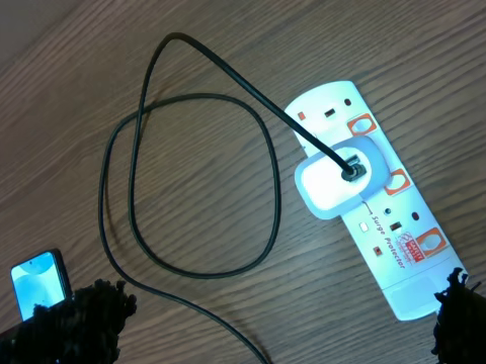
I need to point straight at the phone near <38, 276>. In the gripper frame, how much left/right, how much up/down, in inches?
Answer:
Left by 11.5 inches / down by 7.6 inches
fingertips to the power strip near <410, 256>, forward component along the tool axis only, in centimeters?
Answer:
14.0 centimeters
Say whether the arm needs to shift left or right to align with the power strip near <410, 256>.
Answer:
Right
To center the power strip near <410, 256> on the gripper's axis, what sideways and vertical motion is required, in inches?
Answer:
Right by 3.9 inches / down by 3.6 inches
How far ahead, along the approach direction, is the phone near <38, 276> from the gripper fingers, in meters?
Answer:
0.230 meters
